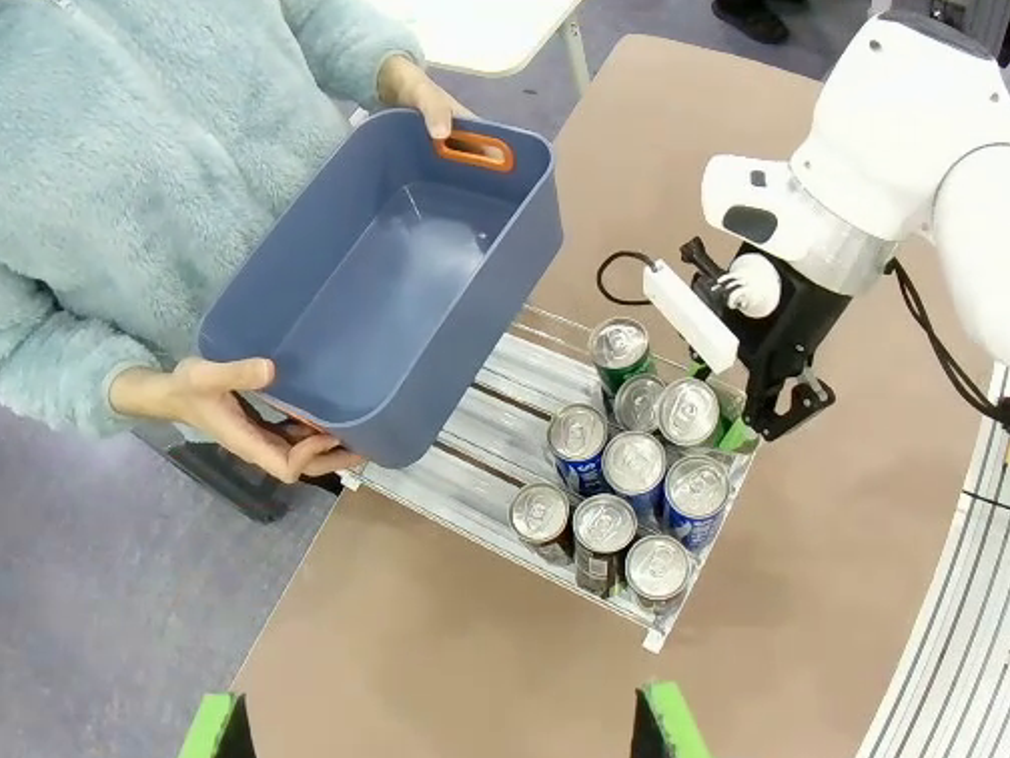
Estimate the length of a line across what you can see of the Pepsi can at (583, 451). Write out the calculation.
Actual size ≈ 4.1 cm
Endpoints: (552, 451), (602, 451)
Apparent size = 602 − 552 = 50 px
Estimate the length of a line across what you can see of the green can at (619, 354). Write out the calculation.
Actual size ≈ 4.4 cm
Endpoints: (594, 364), (648, 343)
Apparent size = √((648 − 594)² + (364 − 343)²) = 58 px
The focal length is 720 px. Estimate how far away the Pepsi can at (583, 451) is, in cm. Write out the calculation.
Depth = focal length × actual size / apparent size = 720 × 4.1 / 50 = 59.0 cm
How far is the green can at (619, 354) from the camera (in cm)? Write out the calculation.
Depth = focal length × actual size / apparent size = 720 × 4.4 / 58 = 54.6 cm
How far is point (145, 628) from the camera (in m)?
1.851
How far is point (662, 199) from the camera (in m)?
0.784
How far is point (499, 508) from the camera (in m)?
0.727
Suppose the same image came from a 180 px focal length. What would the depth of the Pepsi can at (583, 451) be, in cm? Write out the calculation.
Depth = focal length × actual size / apparent size = 180 × 4.1 / 50 = 14.8 cm
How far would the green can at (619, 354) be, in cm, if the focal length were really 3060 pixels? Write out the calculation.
Depth = focal length × actual size / apparent size = 3060 × 4.4 / 58 = 232.1 cm
